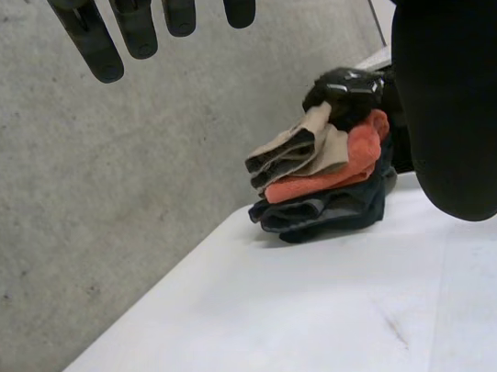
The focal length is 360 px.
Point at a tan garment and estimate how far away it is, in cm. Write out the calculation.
Pixel: (290, 151)
Opposite edges: (282, 133), (305, 164)
Size in the image = sqrt((305 - 282)^2 + (164 - 133)^2) = 39 px
Actual size ≈ 6.4 cm
Depth = focal length * actual size / size in the image = 360 * 6.4 / 39 = 59.1 cm
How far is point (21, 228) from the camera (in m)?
0.575
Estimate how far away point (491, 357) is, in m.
0.298
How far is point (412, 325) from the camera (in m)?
0.362
